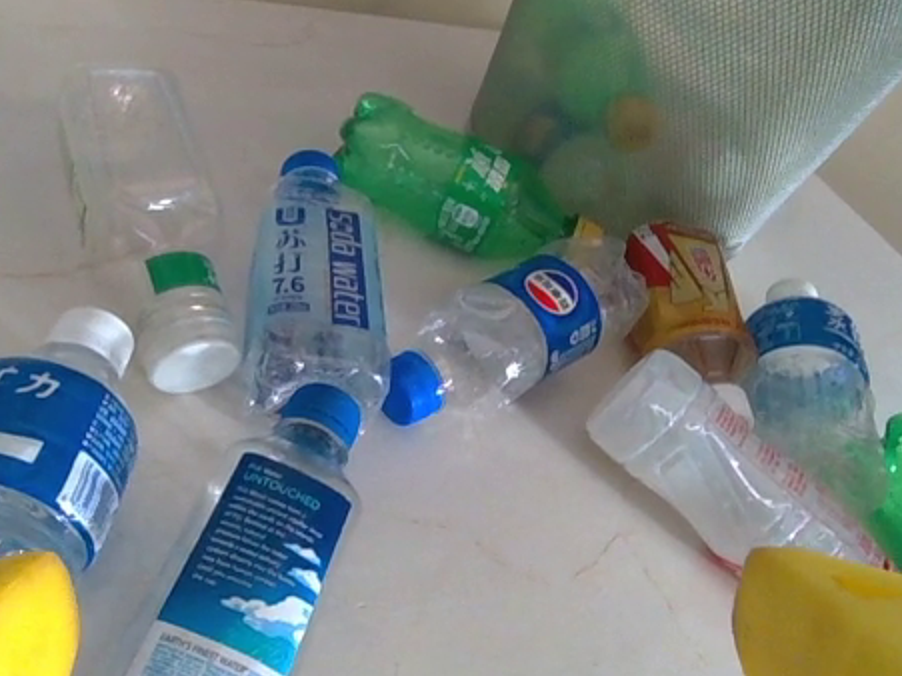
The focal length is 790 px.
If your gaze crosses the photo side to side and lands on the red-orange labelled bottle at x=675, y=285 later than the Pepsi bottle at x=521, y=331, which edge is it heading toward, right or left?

right

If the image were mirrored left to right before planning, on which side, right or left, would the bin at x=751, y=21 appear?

left

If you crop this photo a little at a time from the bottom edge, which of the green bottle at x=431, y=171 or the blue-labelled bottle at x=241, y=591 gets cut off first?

the blue-labelled bottle

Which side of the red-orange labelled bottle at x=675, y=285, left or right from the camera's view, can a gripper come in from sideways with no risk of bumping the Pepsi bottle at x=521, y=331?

right

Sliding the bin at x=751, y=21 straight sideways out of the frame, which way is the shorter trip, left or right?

right

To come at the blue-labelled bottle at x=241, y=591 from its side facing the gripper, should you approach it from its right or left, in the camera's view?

right

